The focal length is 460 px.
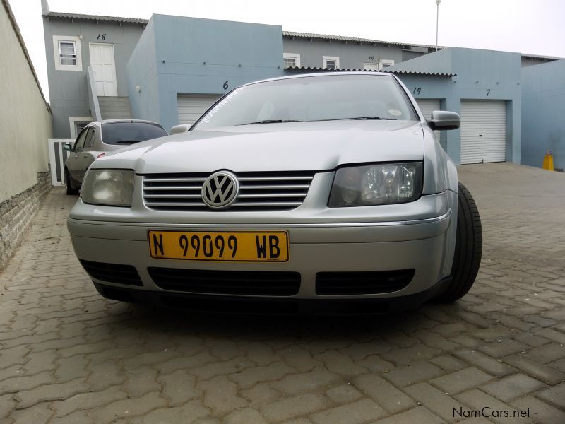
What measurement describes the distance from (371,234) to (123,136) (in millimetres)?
6621

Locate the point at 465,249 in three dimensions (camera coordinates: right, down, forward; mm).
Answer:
(1007, 208, 2514)

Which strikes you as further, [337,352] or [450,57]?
[450,57]

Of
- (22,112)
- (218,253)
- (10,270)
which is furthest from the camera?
(22,112)

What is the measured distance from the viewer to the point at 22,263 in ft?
14.2

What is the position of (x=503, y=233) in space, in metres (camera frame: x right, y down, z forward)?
(2.56, 0.25, 5.30)

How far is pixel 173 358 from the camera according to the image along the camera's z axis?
2098 millimetres

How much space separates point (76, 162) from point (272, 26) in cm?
769

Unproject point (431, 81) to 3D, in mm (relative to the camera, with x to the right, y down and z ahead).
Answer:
(5229, -4583, 16094)

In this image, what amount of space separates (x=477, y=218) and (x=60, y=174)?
11824 mm

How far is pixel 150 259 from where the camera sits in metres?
2.04

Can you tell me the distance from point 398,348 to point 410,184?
2.57ft

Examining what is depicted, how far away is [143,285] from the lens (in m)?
2.15

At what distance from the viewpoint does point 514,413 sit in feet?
5.19

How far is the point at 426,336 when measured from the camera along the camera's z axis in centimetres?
229

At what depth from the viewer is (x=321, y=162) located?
76.3 inches

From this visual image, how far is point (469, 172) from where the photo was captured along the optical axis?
15.4m

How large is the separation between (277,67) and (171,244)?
1258 cm

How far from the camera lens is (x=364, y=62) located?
73.5 feet

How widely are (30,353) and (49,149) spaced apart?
1071cm

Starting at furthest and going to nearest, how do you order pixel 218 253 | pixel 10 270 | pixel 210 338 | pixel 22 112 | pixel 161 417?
1. pixel 22 112
2. pixel 10 270
3. pixel 210 338
4. pixel 218 253
5. pixel 161 417

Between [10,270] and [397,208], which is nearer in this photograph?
[397,208]

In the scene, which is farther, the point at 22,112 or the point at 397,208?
the point at 22,112
